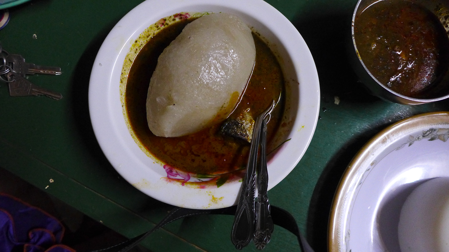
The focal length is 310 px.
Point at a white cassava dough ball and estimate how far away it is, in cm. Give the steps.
Location: (200, 76)
Endpoints: (157, 135), (240, 18)
Apparent size = √((240 − 157)² + (135 − 18)²) = 143 px
Real size ≈ 12.8 cm
Depth = focal length × real size ÷ apparent size = 310 × 12.8 ÷ 143 = 27.7 cm
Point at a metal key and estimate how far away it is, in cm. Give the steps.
Location: (27, 87)
Endpoints: (8, 81), (61, 97)
Apparent size = √((61 − 8)² + (97 − 81)²) = 55 px
Real size ≈ 5.6 cm
Depth = focal length × real size ÷ apparent size = 310 × 5.6 ÷ 55 = 31.6 cm
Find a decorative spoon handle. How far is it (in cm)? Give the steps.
Location: (248, 192)
Endpoints: (239, 248), (274, 102)
Apparent size = √((274 − 239)² + (248 − 102)²) = 150 px
Real size ≈ 12.9 cm
Depth = focal length × real size ÷ apparent size = 310 × 12.9 ÷ 150 = 26.7 cm
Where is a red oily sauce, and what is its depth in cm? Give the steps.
Location: (207, 139)
Endpoints: (126, 107), (281, 115)
Apparent size = √((281 − 126)² + (115 − 107)²) = 155 px
Real size ≈ 15.1 cm
Depth = focal length × real size ÷ apparent size = 310 × 15.1 ÷ 155 = 30.2 cm
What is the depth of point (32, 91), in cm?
31.0
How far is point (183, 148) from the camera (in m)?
0.30
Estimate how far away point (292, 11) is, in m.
0.33
